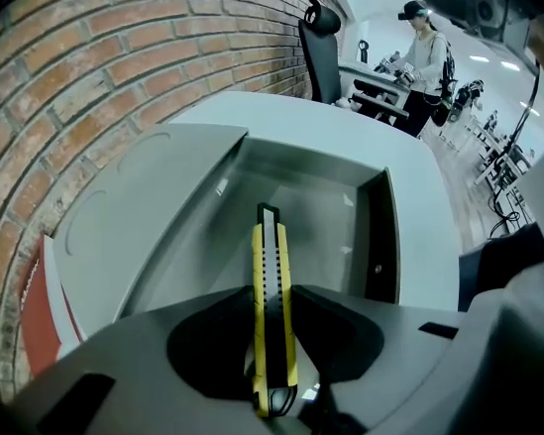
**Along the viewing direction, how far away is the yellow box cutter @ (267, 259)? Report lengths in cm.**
10.2 cm

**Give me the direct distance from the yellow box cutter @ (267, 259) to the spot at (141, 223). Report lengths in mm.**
96 mm

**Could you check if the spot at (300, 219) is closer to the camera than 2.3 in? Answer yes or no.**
No

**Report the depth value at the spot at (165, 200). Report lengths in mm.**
98 mm

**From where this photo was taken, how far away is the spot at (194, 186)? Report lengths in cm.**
10.4 cm

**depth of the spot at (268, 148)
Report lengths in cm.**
15.3 cm

